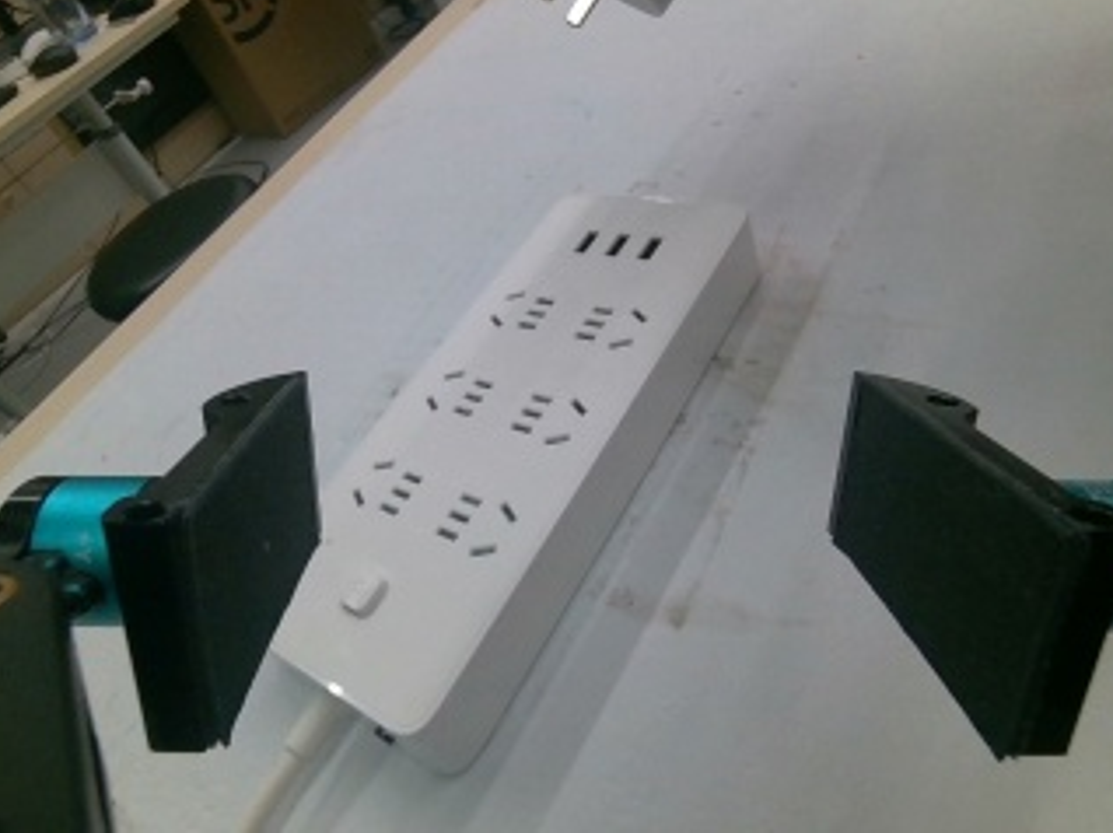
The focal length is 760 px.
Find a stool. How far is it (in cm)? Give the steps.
Position in the image: (166, 232)
Edge pixels: (91, 308), (222, 176)
Apparent size = √((222 − 91)² + (308 − 176)²) = 186 px
Real size ≈ 29.2 cm
Distance from the camera = focal length × real size ÷ apparent size = 760 × 29.2 ÷ 186 = 119.3 cm
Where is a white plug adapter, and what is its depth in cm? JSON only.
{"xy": [477, 491], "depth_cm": 23.3}
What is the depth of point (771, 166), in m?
0.338
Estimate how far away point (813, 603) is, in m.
0.204
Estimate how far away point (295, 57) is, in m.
2.461
